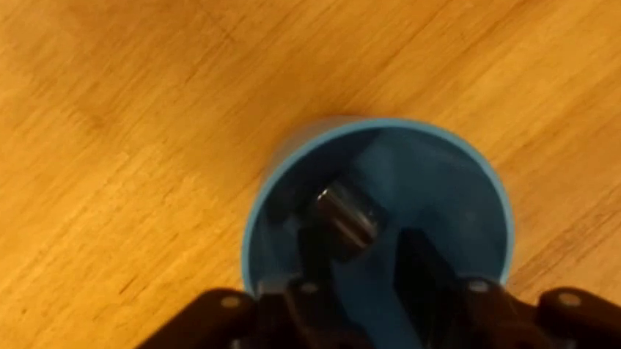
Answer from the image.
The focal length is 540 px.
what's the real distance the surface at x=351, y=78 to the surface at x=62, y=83 about 115 mm
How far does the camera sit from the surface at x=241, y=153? about 224 mm
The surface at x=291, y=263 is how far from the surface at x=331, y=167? about 43 mm
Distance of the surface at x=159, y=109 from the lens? about 216 mm
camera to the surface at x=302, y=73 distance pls about 219 mm
